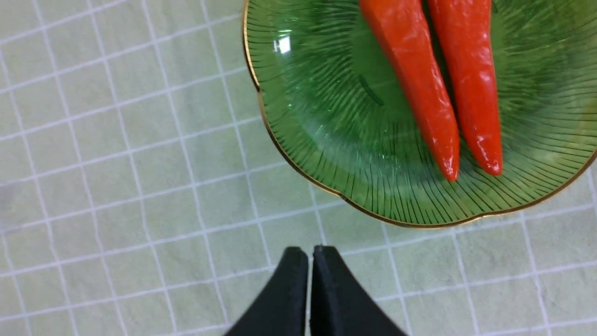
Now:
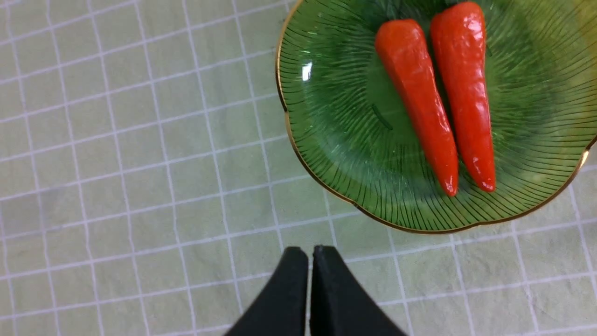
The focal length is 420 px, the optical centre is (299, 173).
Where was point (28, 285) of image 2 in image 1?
out of view
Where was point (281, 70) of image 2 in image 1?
[250, 40]
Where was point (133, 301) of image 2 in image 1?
[107, 304]
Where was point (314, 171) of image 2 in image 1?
[295, 159]
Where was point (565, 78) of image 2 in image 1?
[585, 36]
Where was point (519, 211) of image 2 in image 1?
[530, 198]
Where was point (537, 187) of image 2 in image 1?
[550, 169]
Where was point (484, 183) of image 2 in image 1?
[489, 165]
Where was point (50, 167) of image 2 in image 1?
[2, 161]
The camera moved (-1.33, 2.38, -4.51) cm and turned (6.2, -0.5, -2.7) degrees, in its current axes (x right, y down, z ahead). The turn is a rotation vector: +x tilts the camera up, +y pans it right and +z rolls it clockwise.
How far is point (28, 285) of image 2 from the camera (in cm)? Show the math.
Same point in image 1: out of view, so can't triangulate
Estimated depth ≈ 42.4 cm
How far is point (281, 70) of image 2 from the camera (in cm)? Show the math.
Same point in image 1: (250, 40)
Lens distortion: small
Without the rotation = (250, 40) rotated by (-6.2, 0.5, 2.7) degrees = (260, 87)
Shift in x = 260 - 281 = -21 px
Pixels from centre = 260 - 299 = -39 px
Depth = (focal length · move right - pixels from centre · move ahead) / shift = (420 · (-1.33) - (-39) · (-4.51)) / (-21) = (-558.6 - 175.89) / (-21) = -734.49 / (-21) = 35.0 cm
